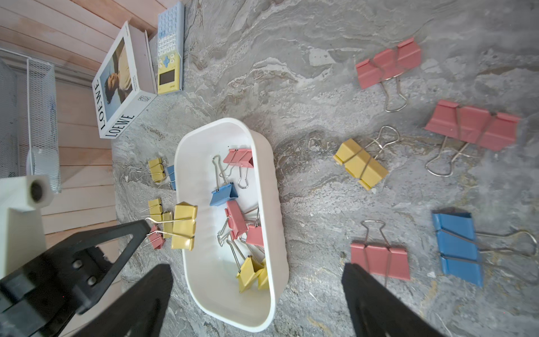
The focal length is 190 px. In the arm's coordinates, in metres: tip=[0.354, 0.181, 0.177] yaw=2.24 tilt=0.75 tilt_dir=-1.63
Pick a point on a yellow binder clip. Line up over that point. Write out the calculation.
Yellow binder clip: pixel (362, 165)
Spot straight below the gripper: (336, 212)
Offset right in the picture ≈ 0.030 m
Offset up in the picture ≈ 0.053 m
Picture right, in the arm's axes = (cos(yaw), sin(yaw)) = (cos(2.24), sin(2.24)) = (-0.620, 0.784)
Picture up, in the arm's axes = (-sin(yaw), cos(yaw)) = (-0.784, -0.620)
Move = offset right · picture right + offset up · picture up = 0.030 · (-0.620, 0.784) + 0.053 · (-0.784, -0.620) = (-0.060, -0.009) m
Target = tip + move = (0.354, 0.181) + (-0.060, -0.009) = (0.294, 0.172) m
Length of the move = √((-0.060)² + (-0.009)²) = 0.061 m
Already lined up (within 0.02 m)? 0.061 ≥ 0.02, so no
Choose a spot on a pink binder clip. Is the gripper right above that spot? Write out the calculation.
Pink binder clip: pixel (392, 62)
Spot straight below the gripper: (336, 212)
Offset right in the picture ≈ 0.055 m
Offset up in the picture ≈ 0.144 m
Picture right, in the arm's axes = (cos(yaw), sin(yaw)) = (cos(2.24), sin(2.24)) = (-0.620, 0.784)
Picture up, in the arm's axes = (-sin(yaw), cos(yaw)) = (-0.784, -0.620)
Move = offset right · picture right + offset up · picture up = 0.055 · (-0.620, 0.784) + 0.144 · (-0.784, -0.620) = (-0.147, -0.046) m
Target = tip + move = (0.354, 0.181) + (-0.147, -0.046) = (0.207, 0.135) m
Length of the move = √((-0.147)² + (-0.046)²) = 0.154 m
Lined up (within 0.02 m)? 0.154 ≥ 0.02, so no
